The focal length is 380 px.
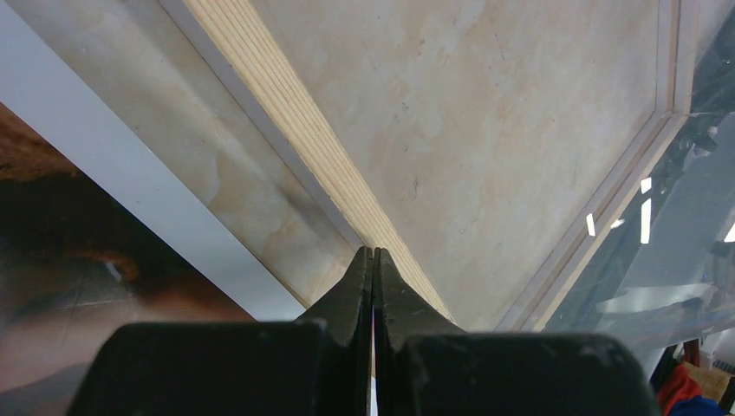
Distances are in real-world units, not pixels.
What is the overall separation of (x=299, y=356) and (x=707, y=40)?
0.526m

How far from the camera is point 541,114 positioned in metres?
0.238

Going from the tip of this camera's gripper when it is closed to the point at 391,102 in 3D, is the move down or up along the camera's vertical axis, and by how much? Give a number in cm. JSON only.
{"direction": "up", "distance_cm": 6.5}

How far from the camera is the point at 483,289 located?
25.4 centimetres

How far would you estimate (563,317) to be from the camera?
34.8 cm

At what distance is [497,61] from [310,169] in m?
0.128

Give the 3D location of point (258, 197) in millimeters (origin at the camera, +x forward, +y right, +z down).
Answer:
(137, -42, -4)

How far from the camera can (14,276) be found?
9.7cm

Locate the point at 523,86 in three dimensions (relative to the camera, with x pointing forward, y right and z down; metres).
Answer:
(0.217, 0.087, -0.071)

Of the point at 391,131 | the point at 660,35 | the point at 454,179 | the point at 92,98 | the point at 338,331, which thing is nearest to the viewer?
the point at 338,331

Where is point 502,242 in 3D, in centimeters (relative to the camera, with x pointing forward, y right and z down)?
(25.2, 8.7, 2.3)

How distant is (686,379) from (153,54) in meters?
1.297

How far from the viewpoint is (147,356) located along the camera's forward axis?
0.031 m

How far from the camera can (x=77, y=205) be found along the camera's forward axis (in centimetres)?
10.1

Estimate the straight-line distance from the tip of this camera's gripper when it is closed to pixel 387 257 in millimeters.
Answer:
21

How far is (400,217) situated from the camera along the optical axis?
0.186 meters

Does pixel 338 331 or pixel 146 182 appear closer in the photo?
pixel 338 331

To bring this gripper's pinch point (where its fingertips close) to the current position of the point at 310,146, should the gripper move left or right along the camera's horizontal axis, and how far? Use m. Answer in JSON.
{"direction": "left", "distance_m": 0.021}

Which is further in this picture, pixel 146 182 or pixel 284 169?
pixel 284 169

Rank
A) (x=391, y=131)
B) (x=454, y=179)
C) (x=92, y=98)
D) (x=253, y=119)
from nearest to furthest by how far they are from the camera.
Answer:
(x=92, y=98) < (x=253, y=119) < (x=391, y=131) < (x=454, y=179)

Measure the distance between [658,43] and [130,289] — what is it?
0.410 metres

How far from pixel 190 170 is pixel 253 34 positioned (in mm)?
47

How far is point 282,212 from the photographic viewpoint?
5.72 inches

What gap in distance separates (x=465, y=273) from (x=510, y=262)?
0.051m

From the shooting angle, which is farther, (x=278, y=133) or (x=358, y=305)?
(x=278, y=133)

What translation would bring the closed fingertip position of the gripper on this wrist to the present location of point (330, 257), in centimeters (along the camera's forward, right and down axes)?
(1.7, -1.9, 0.3)

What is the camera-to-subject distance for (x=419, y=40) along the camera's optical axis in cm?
16.2
